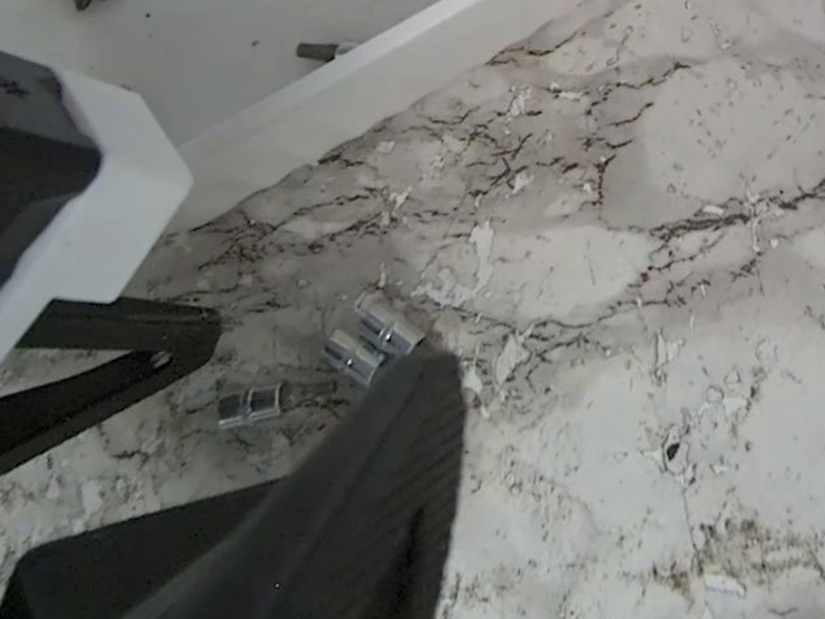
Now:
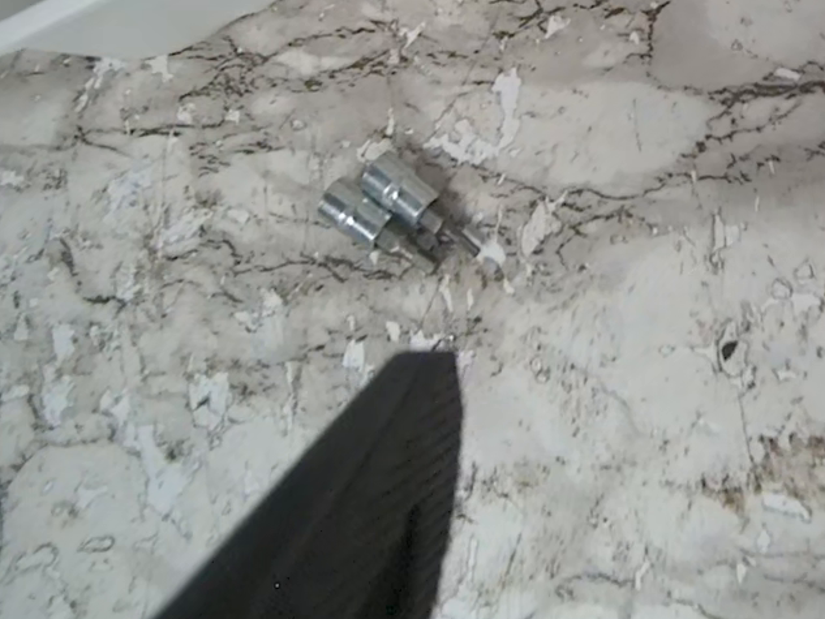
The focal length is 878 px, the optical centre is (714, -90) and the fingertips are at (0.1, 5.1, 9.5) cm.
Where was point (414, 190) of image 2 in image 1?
[404, 332]
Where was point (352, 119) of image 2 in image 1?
[349, 275]
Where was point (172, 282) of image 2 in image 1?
[191, 433]
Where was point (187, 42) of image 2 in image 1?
[206, 218]
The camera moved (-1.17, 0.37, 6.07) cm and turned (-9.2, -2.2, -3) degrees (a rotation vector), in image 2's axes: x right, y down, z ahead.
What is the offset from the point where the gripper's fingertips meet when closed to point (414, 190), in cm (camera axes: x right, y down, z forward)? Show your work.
Match in image 1: (404, 332)
Lens distortion: small, but non-square pixels can throw off triangulation
Depth ≈ 22.3 cm
Right of the camera ≈ -7.6 cm
Down from the camera ≈ 6.6 cm
From the fingertips = (right, down, depth) - fingertips = (-7.6, 6.6, 22.3) - (0.1, 5.1, 9.5) = (-7.7, 1.5, 12.8) cm
If I closed now, would that point be between the fingertips? no
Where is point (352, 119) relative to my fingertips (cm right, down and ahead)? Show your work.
Match in image 1: (349, 275)
Lens distortion: small
With the camera's turn undone = (349, 275) rotated by (9.2, 2.2, 3) degrees = (391, 98)
Parallax in x = 391 - 352 = 39 px
Pixels from centre = 391 - 714 = -323 px
Depth = (focal length * move right - pixels from centre * move ahead) / parallax = (878 * (-1.17) - (-323) * 6.07) / 39 = (-1027.26 - (-1960.61)) / 39 = 933.35 / 39 = 23.9 cm
Right of the camera ≈ -9.8 cm
Down from the camera ≈ 5.3 cm
From the fingertips = (right, down, depth) - fingertips = (-9.8, 5.3, 23.9) - (0.1, 5.1, 9.5) = (-9.9, 0.2, 14.4) cm
If I closed now, would that point be between the fingertips? no
